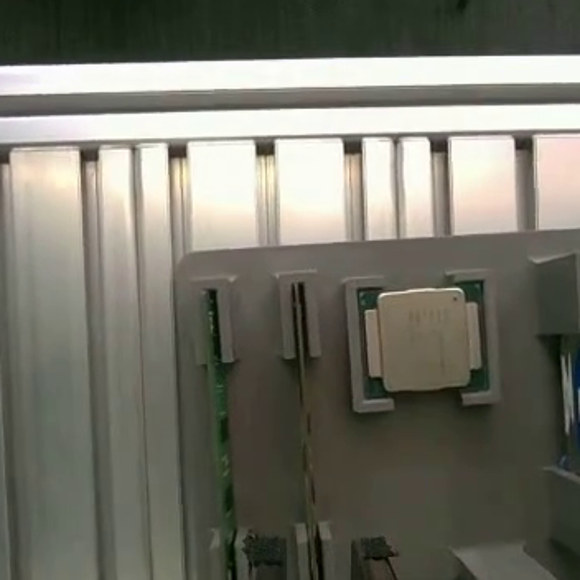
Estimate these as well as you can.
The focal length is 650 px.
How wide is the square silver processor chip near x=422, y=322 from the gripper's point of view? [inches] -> My estimate is 1.5 inches.
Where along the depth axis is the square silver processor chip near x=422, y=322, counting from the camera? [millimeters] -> Its depth is about 277 millimeters.
